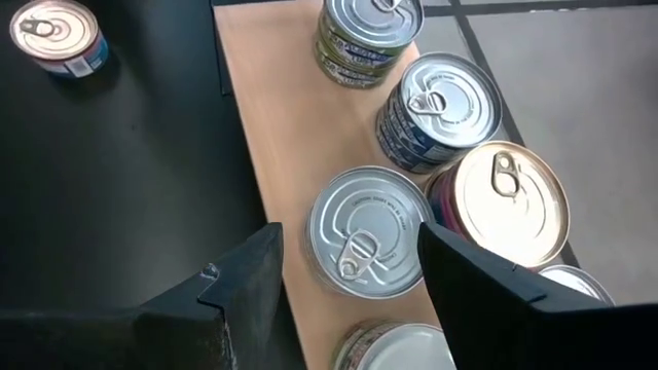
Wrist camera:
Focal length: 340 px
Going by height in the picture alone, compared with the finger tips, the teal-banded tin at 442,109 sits higher.
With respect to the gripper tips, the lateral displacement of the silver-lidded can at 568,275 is 160 millimetres right.
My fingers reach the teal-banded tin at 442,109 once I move 79 millimetres right, 18 millimetres up and 172 millimetres forward.
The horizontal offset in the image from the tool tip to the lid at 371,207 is 18 millimetres right.
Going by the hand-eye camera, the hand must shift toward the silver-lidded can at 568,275 down.
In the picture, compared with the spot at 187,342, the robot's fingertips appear higher.
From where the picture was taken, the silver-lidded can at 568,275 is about 236 millimetres away.
